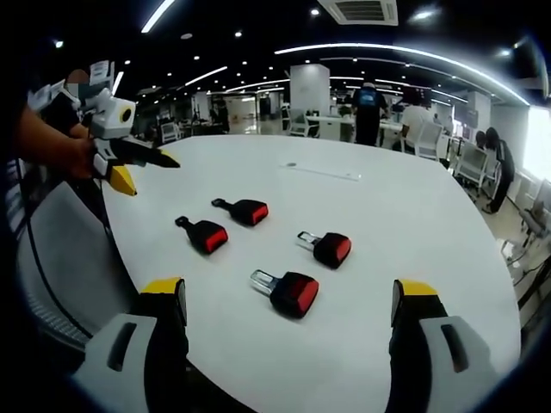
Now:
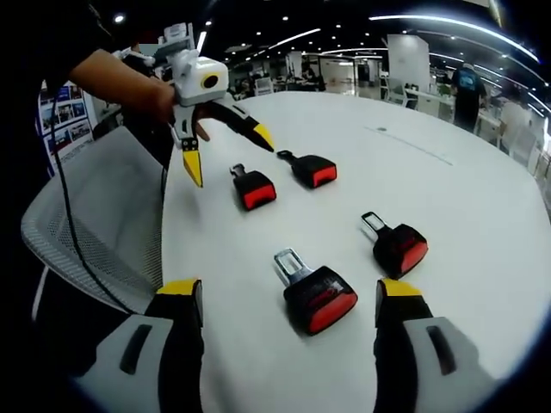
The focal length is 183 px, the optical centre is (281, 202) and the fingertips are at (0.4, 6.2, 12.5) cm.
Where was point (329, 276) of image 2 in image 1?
[295, 276]
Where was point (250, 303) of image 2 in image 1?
[245, 314]
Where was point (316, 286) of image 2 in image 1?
[290, 285]
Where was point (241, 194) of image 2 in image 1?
[199, 241]
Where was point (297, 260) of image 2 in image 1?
[267, 274]
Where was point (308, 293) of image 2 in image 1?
[286, 292]
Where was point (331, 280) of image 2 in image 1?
[297, 277]
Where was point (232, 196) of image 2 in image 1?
[189, 245]
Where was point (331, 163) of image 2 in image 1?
[262, 203]
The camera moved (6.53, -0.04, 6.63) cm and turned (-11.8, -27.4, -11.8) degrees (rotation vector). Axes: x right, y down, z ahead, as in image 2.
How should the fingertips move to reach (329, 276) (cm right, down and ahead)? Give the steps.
Match in image 1: (295, 276)
Lens distortion: too large to triangulate
Estimated depth: about 13.8 cm
Right of the camera: about 3.9 cm
Down from the camera: about 6.1 cm
Offset = (right, down, depth) - fingertips = (3.9, 6.1, 13.8) - (0.4, 6.2, 12.5) = (3.5, -0.1, 1.3) cm
Would the fingertips close on that exact spot? maybe
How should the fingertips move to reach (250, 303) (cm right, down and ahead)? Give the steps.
Match in image 1: (245, 314)
Lens distortion: too large to triangulate
Estimated depth: about 15.8 cm
Right of the camera: about -3.1 cm
Down from the camera: about 9.9 cm
Offset = (right, down, depth) - fingertips = (-3.1, 9.9, 15.8) - (0.4, 6.2, 12.5) = (-3.5, 3.7, 3.3) cm
Would the fingertips close on that exact spot? no
